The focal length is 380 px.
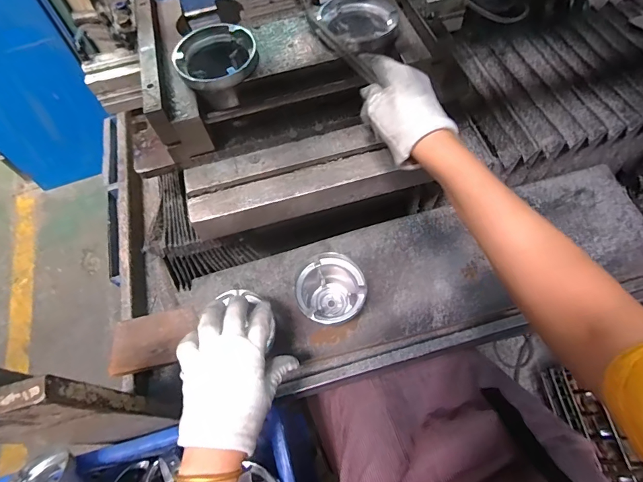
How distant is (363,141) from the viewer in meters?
0.483

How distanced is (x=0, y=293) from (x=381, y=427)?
55.00 inches

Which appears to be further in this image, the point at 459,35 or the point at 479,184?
the point at 459,35

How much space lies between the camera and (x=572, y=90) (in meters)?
0.601

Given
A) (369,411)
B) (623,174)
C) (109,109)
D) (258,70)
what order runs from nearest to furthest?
(258,70)
(109,109)
(369,411)
(623,174)

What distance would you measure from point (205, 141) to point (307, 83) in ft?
0.453

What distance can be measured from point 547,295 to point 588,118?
394mm

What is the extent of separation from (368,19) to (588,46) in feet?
1.438

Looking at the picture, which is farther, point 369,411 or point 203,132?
point 369,411

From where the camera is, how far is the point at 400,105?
349 mm

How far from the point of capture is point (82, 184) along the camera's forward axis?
1491mm

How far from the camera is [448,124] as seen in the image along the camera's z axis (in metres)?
0.350

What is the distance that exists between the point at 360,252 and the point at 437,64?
10.87 inches

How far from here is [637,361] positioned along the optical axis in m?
0.260

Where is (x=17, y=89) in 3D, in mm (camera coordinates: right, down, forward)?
(-966, -480, 1216)

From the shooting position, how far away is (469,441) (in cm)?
56.3

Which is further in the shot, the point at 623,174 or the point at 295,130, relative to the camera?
the point at 623,174

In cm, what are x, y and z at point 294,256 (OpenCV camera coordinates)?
(-4.1, 2.4, 59.2)

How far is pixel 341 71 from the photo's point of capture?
1.457 ft

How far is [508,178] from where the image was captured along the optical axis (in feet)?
2.038

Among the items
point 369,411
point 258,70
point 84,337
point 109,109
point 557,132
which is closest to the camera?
point 258,70

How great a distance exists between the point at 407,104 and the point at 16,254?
1601 mm

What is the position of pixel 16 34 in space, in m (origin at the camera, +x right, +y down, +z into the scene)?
(-0.883, -0.597, 1.106)
